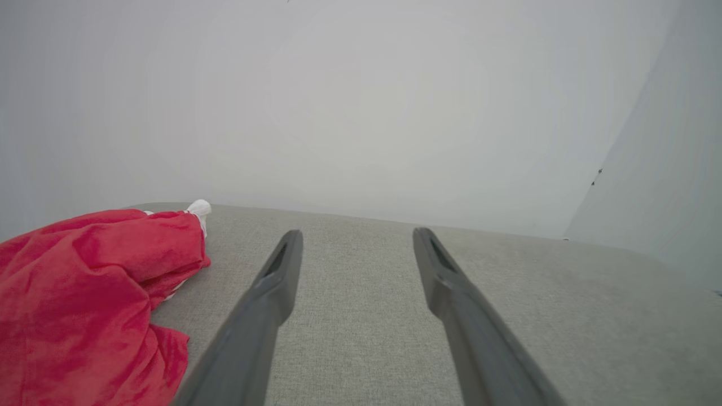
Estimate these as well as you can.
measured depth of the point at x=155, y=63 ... 498 millimetres.
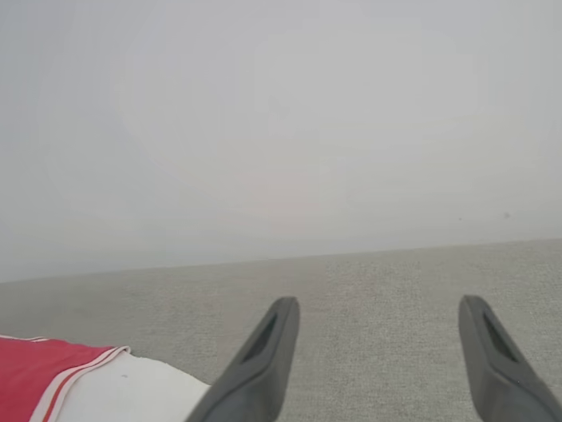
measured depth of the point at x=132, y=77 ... 569 millimetres.
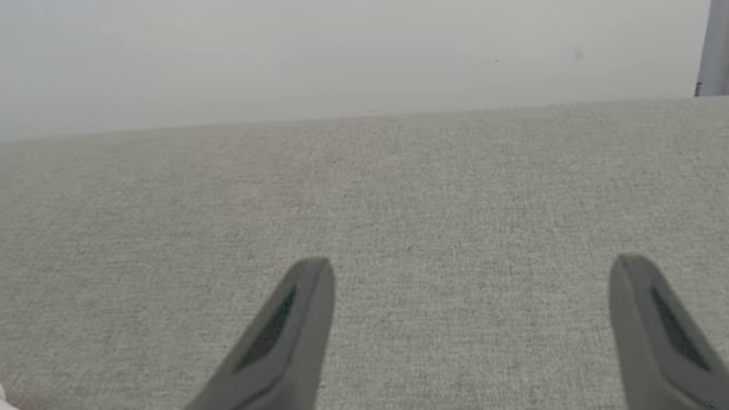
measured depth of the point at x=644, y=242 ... 281 millimetres.
